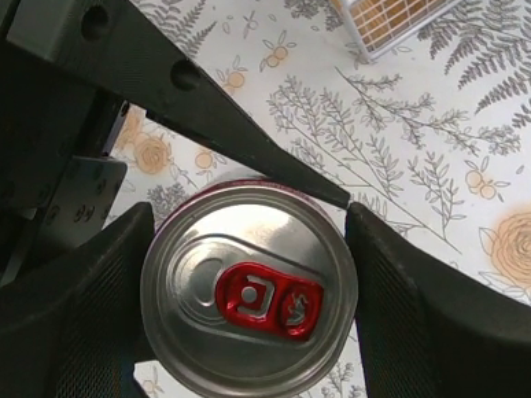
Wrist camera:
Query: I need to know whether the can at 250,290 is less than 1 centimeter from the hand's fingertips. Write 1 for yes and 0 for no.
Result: 0
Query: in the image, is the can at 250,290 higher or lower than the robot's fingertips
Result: lower
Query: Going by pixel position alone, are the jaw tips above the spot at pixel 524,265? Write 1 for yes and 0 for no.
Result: 1
